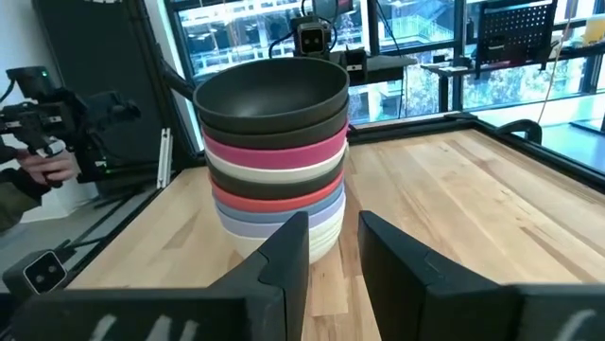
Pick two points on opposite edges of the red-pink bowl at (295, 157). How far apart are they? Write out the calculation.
Physical size ≈ 11.8 cm
Edge pixels: (216, 155), (342, 144)
Size in pixels = √((342 - 216)² + (155 - 144)²) = 126 px
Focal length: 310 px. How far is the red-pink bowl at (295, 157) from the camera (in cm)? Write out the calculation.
Depth = focal length × physical size / size in pixels = 310 × 11.8 / 126 = 29.0 cm
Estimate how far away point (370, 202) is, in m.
0.49
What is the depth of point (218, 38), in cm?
350.7
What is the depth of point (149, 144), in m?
0.81
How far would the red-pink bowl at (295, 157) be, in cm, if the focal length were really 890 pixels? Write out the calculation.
Depth = focal length × physical size / size in pixels = 890 × 11.8 / 126 = 83.3 cm
